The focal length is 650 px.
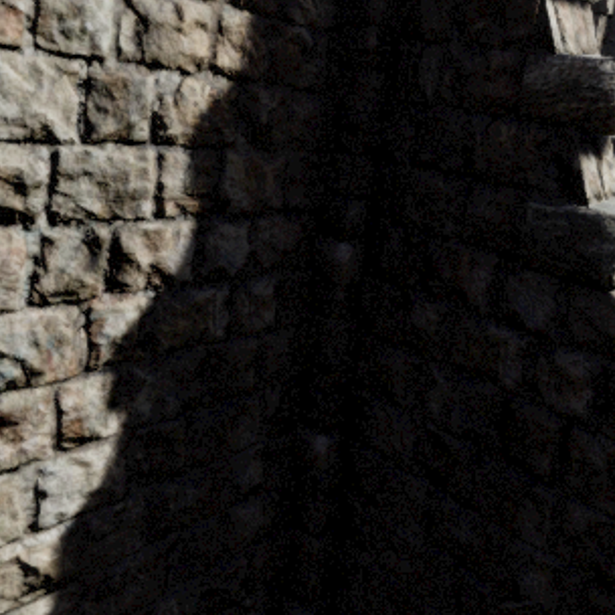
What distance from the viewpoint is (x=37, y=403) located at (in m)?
4.02

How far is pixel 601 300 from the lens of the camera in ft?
13.1

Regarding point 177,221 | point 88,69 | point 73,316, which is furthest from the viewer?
point 177,221

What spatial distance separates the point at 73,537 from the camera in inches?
178

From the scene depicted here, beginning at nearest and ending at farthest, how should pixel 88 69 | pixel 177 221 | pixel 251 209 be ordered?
pixel 88 69 < pixel 177 221 < pixel 251 209

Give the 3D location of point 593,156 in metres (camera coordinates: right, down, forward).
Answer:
(1.96, -1.04, 4.20)

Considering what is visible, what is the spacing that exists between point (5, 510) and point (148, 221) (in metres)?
1.84

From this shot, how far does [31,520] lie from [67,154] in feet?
7.25

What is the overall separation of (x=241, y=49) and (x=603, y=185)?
8.73ft

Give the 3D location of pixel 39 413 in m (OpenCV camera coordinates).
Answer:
(-1.55, 0.58, 4.05)

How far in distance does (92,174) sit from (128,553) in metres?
2.67

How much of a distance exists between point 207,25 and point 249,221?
141 centimetres

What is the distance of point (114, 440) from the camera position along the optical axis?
450cm

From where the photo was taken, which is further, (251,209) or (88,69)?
(251,209)

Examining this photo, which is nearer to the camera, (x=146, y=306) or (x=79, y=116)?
(x=79, y=116)

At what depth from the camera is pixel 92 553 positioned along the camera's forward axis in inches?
184

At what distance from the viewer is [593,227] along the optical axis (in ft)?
12.7

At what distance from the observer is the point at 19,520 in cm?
420

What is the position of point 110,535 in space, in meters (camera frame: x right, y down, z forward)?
(-1.30, 1.46, 4.73)

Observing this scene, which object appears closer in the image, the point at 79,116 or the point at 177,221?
the point at 79,116

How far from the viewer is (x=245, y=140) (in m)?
4.45

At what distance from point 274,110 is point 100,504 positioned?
9.45 ft

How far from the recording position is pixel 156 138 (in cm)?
396
